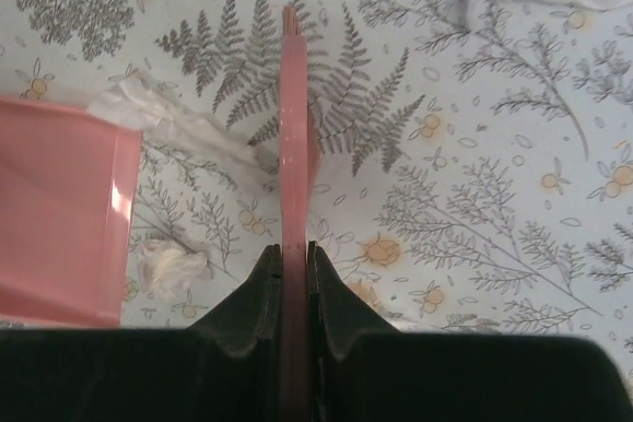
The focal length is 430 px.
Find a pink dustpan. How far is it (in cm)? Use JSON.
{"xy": [44, 174], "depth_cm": 27.2}
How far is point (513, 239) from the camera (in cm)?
26.0
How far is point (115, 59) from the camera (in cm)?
25.4
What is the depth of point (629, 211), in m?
0.252
